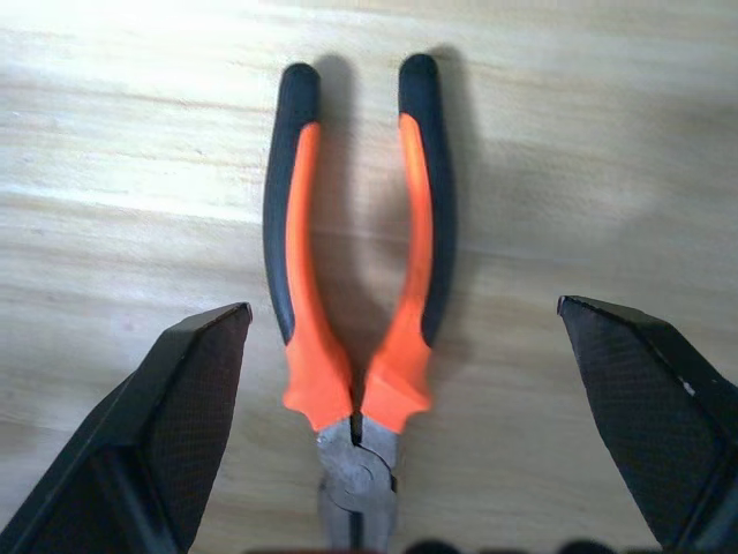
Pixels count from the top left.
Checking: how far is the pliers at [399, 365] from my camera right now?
Roughly 13.2 centimetres.
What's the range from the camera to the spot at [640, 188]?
Roughly 13.8 centimetres.
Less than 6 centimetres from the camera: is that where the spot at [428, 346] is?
No.
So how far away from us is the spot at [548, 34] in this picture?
Roughly 13.4 centimetres.
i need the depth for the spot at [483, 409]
Roughly 15.1 centimetres.
